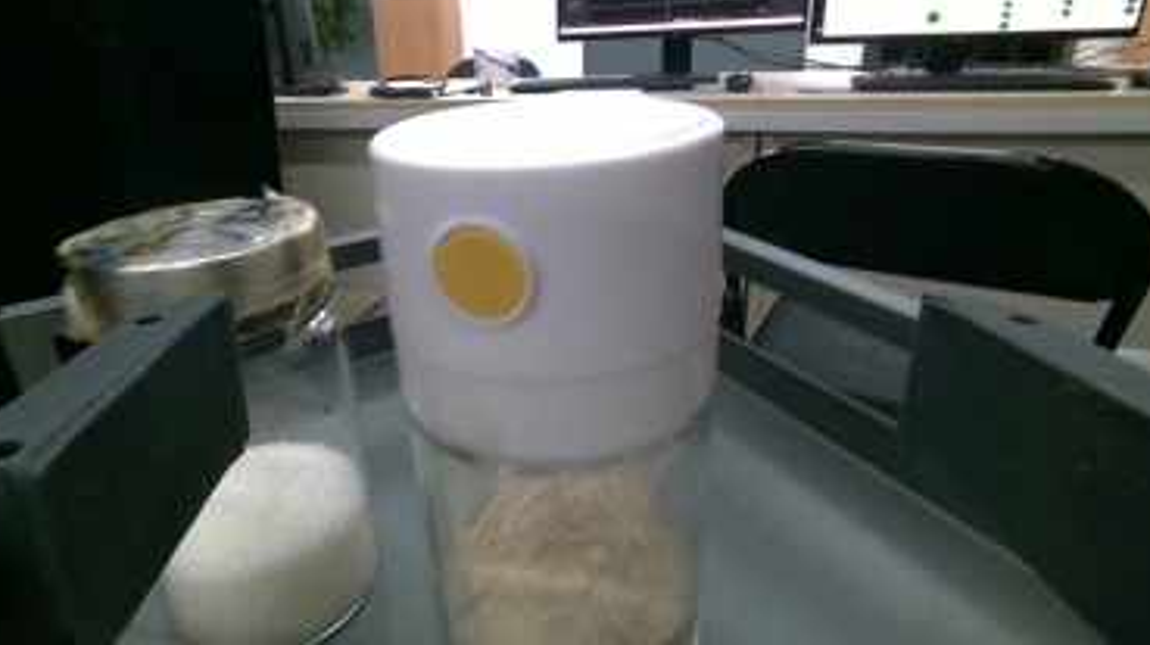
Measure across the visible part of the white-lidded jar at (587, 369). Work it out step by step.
True span ≈ 5.6 cm
Opposite edges: (400, 369), (715, 369)
Span in pixels = 715 - 400 = 315 px
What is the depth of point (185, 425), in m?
0.080
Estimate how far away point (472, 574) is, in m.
0.131
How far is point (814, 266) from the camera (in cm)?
24.8
